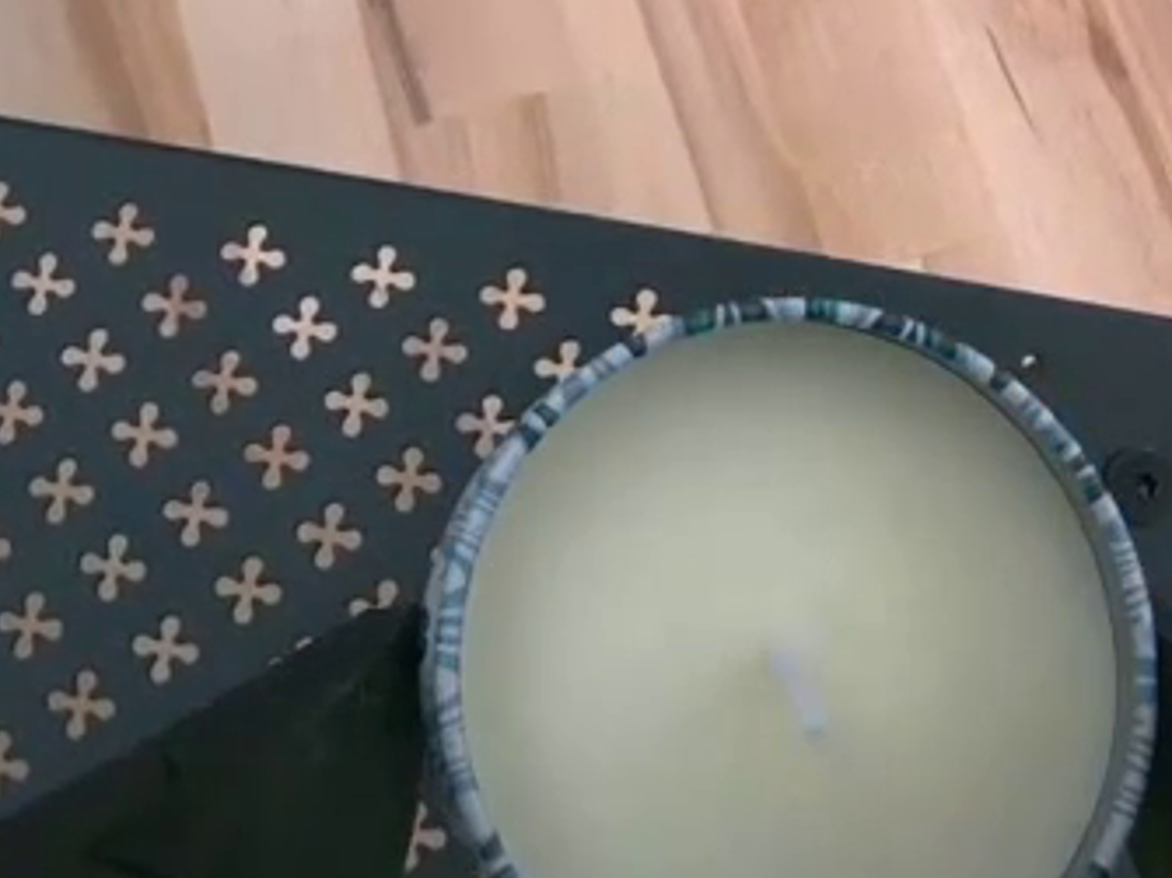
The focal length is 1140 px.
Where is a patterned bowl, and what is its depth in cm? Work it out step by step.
Position in the image: (935, 348)
Opposite edges: (425, 678), (1152, 678)
Size in pixels = 1152 − 425 = 727 px
Actual size ≈ 6.0 cm
Depth = focal length × actual size / size in pixels = 1140 × 6.0 / 727 = 9.4 cm
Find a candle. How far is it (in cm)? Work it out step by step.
Position in the image: (788, 634)
Opposite edges: (454, 773), (1137, 589)
Size in pixels = √((1137 − 454)² + (773 − 589)²) = 707 px
Actual size ≈ 5.9 cm
Depth = focal length × actual size / size in pixels = 1140 × 5.9 / 707 = 9.5 cm
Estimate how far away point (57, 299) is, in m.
0.137
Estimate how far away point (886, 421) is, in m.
0.104
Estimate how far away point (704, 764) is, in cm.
9.9
